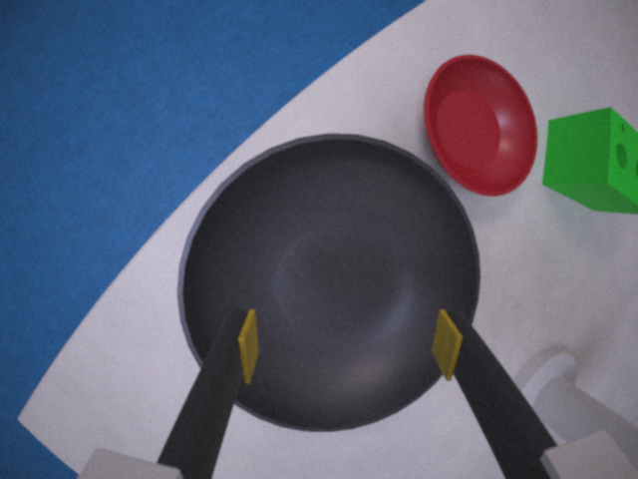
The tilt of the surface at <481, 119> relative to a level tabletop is 0 degrees.
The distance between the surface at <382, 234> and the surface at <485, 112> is 11.9 centimetres.
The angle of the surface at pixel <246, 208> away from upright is 45 degrees.
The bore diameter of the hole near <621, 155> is 1.9 centimetres.
